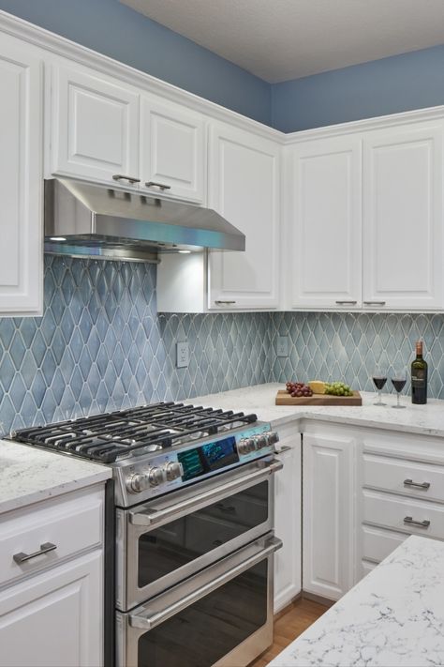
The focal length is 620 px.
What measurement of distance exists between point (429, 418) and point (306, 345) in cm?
108

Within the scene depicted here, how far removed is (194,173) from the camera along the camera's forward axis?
8.89ft

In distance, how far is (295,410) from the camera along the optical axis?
296cm

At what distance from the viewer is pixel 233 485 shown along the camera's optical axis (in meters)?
2.33

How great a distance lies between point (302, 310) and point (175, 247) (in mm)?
958

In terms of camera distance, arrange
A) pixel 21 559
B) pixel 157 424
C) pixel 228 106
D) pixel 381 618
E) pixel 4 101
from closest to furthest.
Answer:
pixel 381 618 < pixel 21 559 < pixel 4 101 < pixel 157 424 < pixel 228 106

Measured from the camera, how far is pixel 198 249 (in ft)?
9.02

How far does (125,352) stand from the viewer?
283 cm

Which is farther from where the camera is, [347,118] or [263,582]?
[347,118]

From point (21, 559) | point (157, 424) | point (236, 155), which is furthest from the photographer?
point (236, 155)

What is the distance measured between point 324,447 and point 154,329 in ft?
3.24

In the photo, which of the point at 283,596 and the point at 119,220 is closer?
the point at 119,220

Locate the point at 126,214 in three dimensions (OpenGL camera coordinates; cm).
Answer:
(-34, 42, -217)

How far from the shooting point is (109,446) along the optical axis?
2086 mm

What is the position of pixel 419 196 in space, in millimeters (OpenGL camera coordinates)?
(954, 662, -2979)

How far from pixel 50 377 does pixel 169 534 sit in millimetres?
828

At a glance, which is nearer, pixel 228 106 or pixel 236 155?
pixel 236 155

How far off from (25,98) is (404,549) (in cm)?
175

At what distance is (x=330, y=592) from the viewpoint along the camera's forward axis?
2.92 meters

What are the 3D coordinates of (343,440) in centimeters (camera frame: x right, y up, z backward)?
(56, -50, -286)

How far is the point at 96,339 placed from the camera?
8.79ft

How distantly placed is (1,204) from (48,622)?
49.6 inches

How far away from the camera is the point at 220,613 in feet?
7.54
